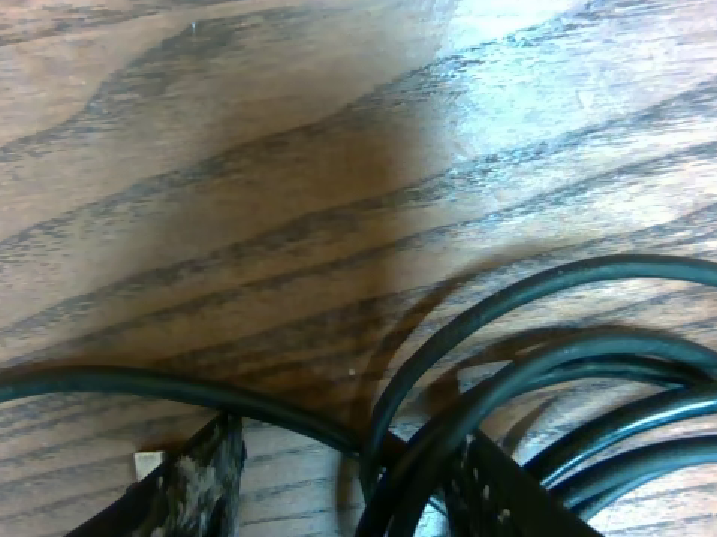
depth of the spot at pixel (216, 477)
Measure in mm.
79
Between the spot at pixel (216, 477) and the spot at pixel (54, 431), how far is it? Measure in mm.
42
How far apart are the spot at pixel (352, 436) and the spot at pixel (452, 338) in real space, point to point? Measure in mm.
28
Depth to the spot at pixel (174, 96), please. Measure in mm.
81
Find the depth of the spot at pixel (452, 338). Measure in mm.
89
